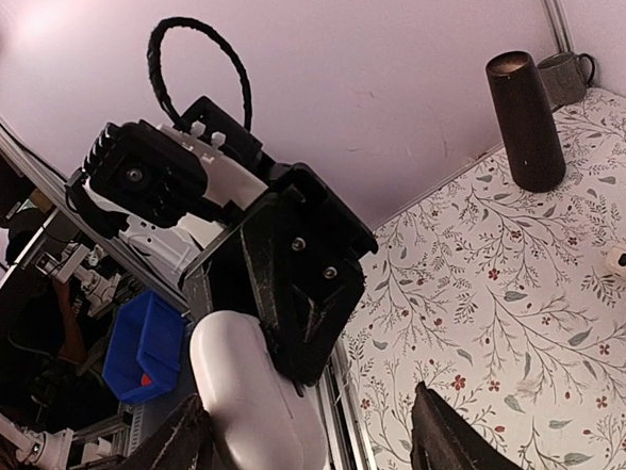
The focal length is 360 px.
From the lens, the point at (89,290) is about 117 cm away.
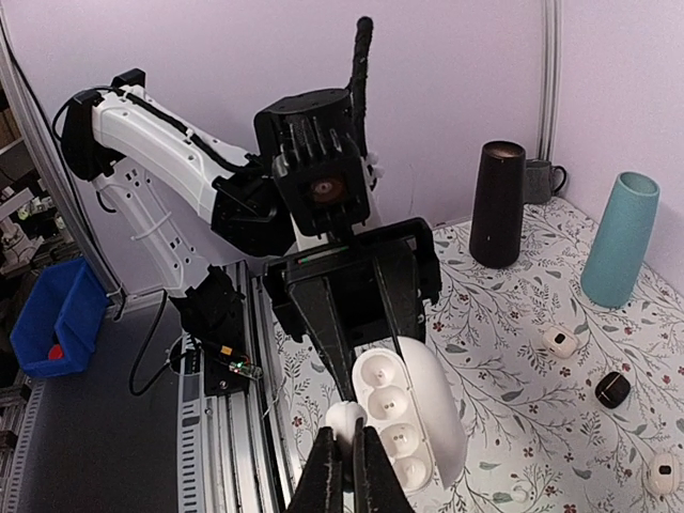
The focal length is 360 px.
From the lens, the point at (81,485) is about 37 cm away.
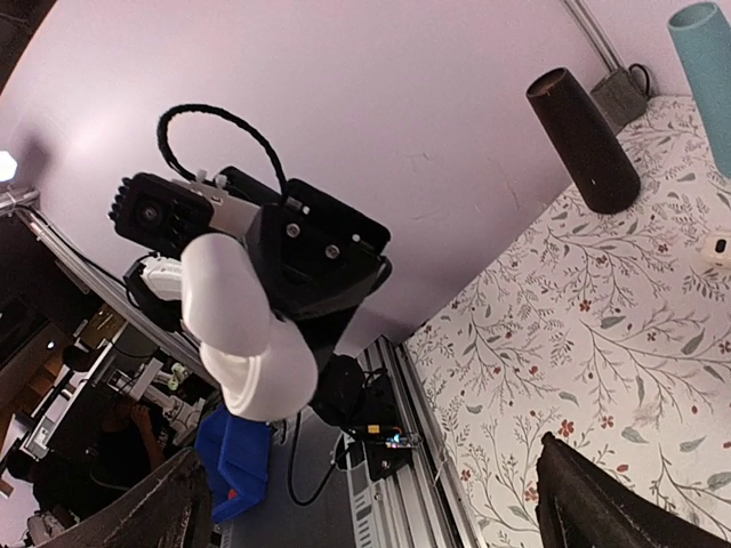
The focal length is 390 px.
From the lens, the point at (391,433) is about 51 cm away.
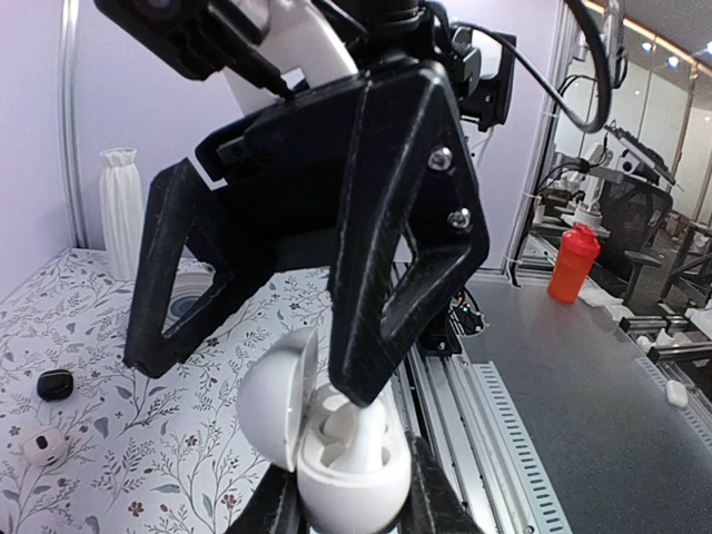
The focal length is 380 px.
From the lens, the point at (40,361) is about 41 cm away.
